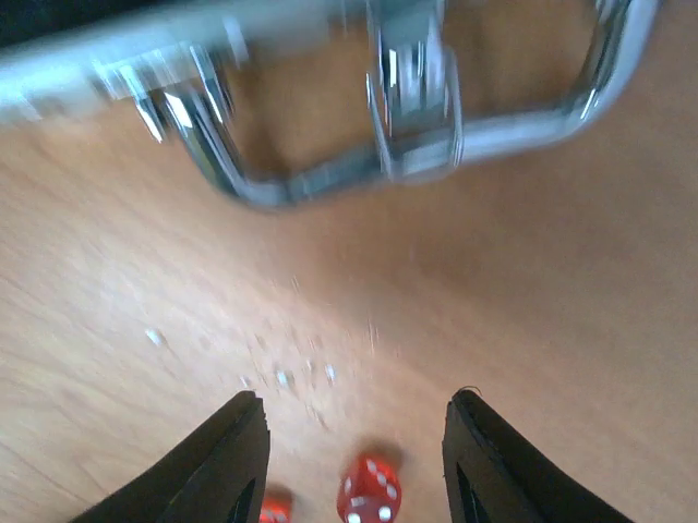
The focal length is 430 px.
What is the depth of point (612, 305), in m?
0.127
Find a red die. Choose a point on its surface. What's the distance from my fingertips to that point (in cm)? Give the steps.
Where the fingertips would meet: pixel (354, 412), depth ~ 9.5 cm
Red die: pixel (369, 496), depth ~ 12.9 cm
Forward = object depth - fingertip depth = 12.9 - 9.5 = 3.4 cm
Right of the fingertips ~ 0.5 cm
Down from the fingertips ~ 3.8 cm
Distance = sqrt(forward**2 + right**2 + down**2) = sqrt(3.4**2 + 0.5**2 + 3.8**2) = 5.1 cm
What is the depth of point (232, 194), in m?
0.108
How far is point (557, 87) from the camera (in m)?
0.111
